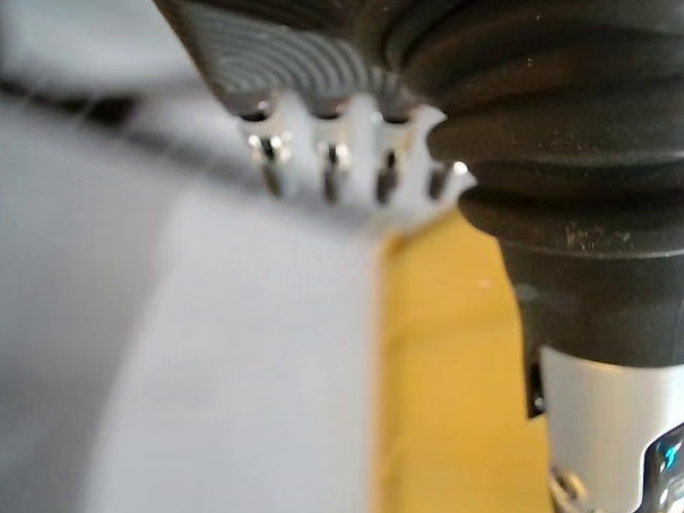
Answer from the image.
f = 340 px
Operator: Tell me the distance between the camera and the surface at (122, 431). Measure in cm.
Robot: 59.9cm
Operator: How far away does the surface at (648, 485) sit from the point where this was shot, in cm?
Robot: 6.8cm
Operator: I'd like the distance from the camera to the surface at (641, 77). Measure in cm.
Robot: 4.4cm
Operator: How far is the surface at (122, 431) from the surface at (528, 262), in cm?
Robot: 74.7cm
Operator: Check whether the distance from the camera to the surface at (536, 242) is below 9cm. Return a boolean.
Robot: True
